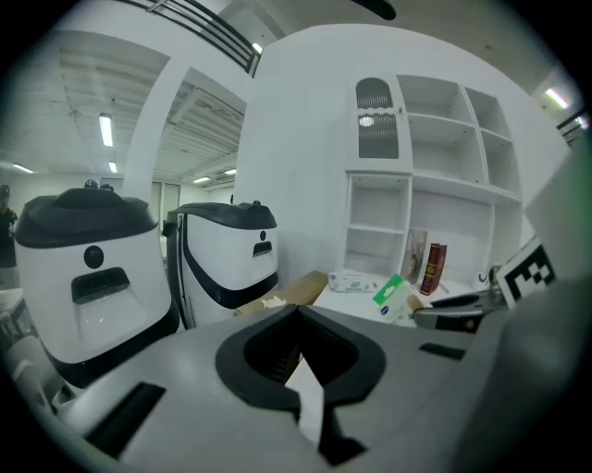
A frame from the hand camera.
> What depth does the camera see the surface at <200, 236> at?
Maybe 56.5 cm.
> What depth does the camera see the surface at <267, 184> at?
Maybe 117.2 cm.
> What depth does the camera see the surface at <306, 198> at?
Maybe 99.6 cm.
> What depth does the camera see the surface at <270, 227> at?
Maybe 80.9 cm.
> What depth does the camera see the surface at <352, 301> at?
Maybe 44.0 cm.
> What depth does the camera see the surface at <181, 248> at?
Maybe 60.1 cm.
